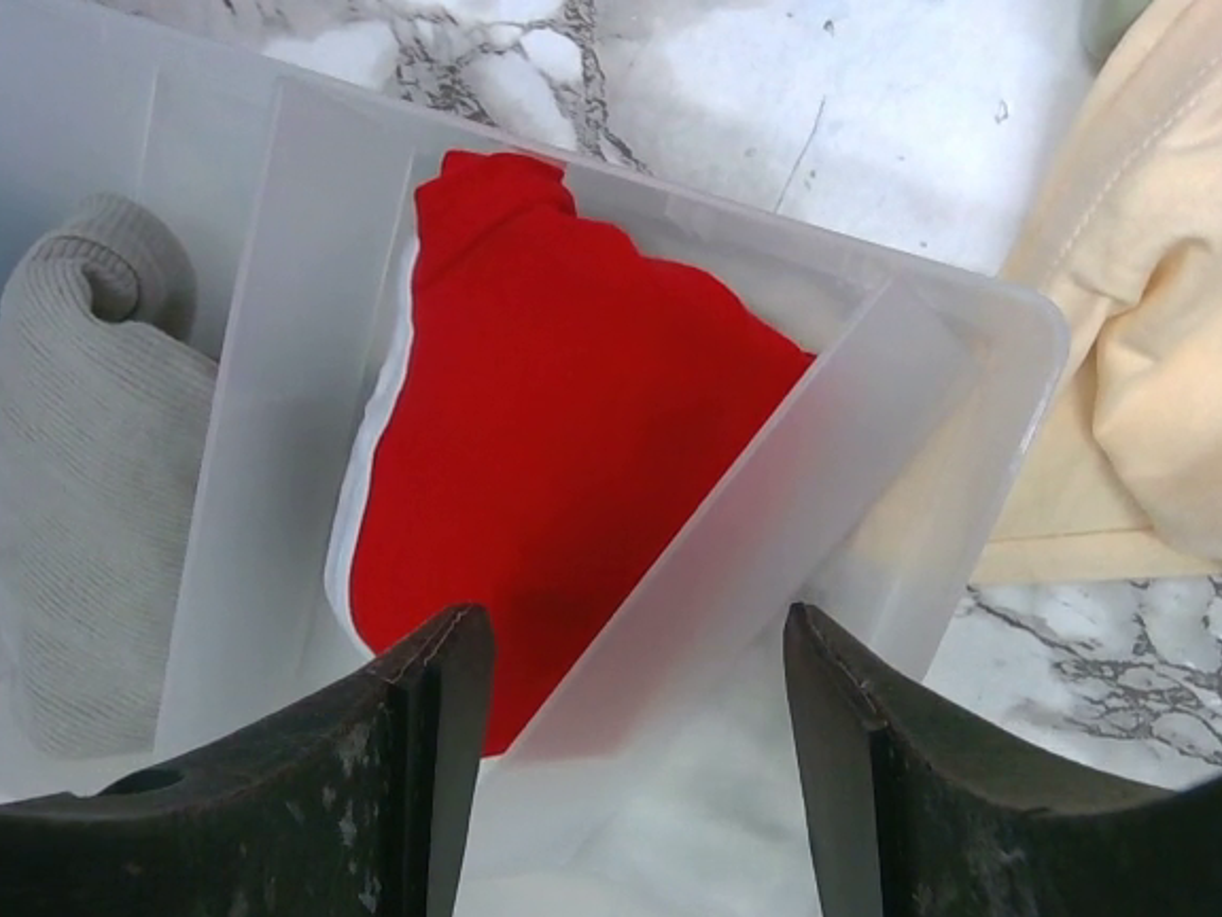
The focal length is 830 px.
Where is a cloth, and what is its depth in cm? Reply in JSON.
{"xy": [96, 391], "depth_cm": 17.8}
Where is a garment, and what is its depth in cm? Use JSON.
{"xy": [590, 381], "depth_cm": 15.0}
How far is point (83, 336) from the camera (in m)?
0.177
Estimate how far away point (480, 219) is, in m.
0.154
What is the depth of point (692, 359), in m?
0.152
